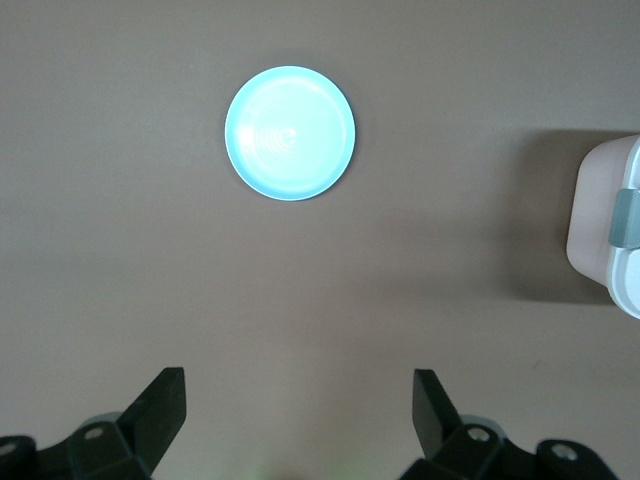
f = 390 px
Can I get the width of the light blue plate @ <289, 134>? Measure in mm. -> ~185 mm
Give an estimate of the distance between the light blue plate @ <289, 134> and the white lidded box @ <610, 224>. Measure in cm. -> ~42.9 cm
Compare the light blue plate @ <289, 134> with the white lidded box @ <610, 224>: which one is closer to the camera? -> The white lidded box
